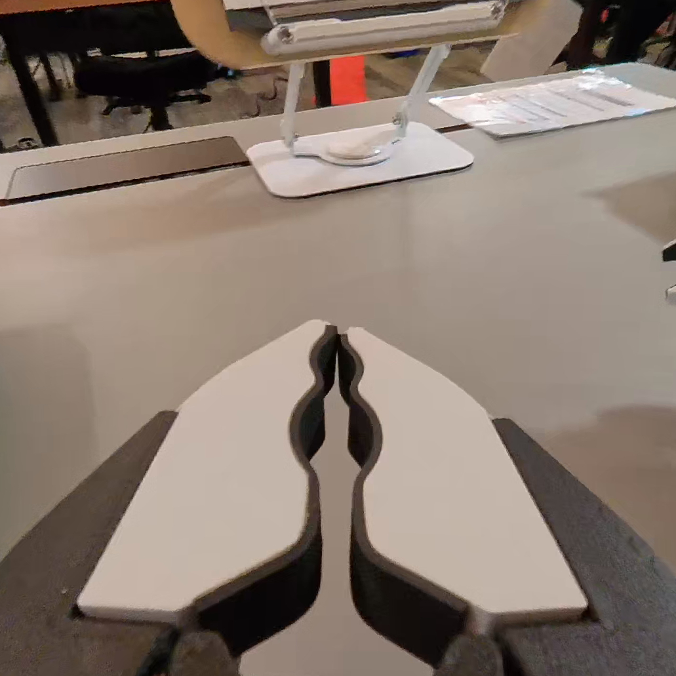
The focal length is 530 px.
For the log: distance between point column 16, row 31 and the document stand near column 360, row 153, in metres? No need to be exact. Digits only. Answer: 1.51
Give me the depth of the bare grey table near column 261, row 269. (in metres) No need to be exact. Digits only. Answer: 0.42
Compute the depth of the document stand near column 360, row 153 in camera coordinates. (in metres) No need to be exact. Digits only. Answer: 0.58
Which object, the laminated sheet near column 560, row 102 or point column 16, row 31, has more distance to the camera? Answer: point column 16, row 31
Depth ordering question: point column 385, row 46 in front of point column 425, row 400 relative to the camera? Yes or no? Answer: no
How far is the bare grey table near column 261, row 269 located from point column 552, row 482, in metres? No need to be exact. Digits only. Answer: 0.36
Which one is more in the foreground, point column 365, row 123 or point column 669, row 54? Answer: point column 365, row 123
